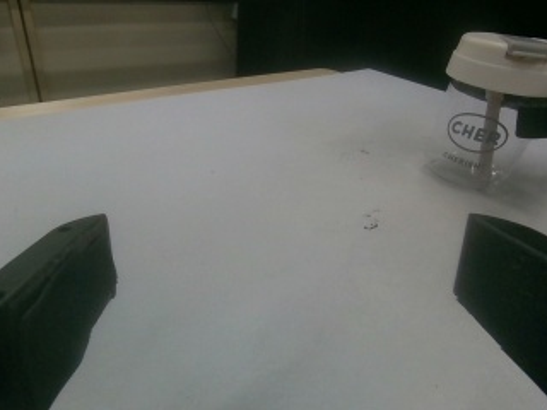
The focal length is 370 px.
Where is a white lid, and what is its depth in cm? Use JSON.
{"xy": [518, 65], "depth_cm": 26.0}
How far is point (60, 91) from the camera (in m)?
1.458
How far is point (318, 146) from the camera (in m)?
0.372
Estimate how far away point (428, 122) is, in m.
0.461
